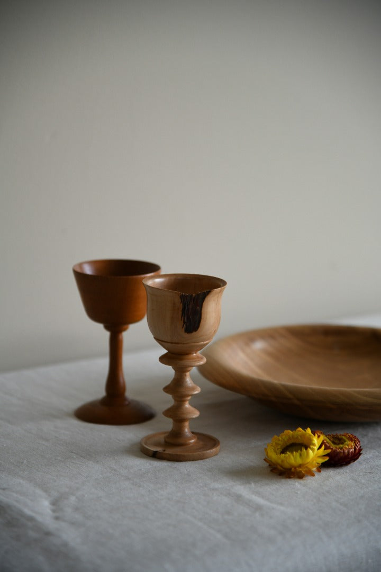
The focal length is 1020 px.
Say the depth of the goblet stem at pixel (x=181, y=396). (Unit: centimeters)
It's about 66.4 centimeters away.
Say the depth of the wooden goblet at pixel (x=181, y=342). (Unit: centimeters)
It's about 64.2 centimeters away.
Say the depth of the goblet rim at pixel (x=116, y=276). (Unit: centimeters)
It's about 70.1 centimeters away.
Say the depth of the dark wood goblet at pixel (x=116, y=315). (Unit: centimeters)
It's about 71.3 centimeters away.
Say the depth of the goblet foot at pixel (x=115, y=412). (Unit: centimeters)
It's about 73.4 centimeters away.
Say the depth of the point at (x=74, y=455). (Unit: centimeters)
It's about 66.7 centimeters away.
